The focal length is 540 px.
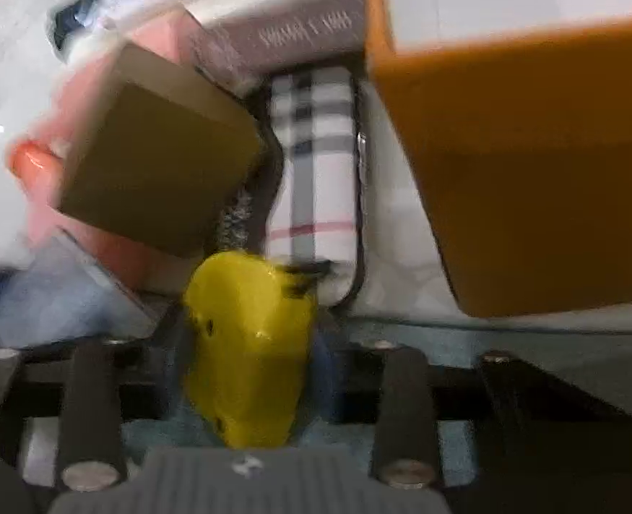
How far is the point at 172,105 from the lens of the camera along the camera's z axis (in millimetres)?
183

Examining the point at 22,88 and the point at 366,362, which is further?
the point at 22,88

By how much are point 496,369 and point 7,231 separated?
0.285 meters

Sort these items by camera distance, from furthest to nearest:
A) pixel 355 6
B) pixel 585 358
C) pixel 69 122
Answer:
pixel 69 122 > pixel 355 6 > pixel 585 358

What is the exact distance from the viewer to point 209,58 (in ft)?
0.673

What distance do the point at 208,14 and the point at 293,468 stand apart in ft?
0.780

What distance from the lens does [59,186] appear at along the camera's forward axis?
0.187m

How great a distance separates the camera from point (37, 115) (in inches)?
12.50

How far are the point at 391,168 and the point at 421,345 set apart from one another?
0.070 m

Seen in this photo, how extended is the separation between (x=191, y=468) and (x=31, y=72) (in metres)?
0.389

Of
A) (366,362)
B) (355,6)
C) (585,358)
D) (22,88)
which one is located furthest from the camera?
(22,88)

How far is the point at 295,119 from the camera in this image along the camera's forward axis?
211 millimetres

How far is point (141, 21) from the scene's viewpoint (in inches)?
10.32

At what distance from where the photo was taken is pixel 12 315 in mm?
174

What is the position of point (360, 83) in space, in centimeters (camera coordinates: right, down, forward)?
(2.0, -7.2, 21.8)

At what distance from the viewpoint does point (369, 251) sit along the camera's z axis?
0.191 metres

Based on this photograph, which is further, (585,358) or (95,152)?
(95,152)

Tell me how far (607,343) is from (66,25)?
0.344 m

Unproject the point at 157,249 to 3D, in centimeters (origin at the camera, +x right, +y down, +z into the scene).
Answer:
(-6.7, -0.2, 22.2)

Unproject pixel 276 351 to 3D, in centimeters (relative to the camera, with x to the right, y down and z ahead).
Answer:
(-1.0, 2.4, 13.5)

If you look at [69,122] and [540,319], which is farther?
[69,122]

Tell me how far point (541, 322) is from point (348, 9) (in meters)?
0.124

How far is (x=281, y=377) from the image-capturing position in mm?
138
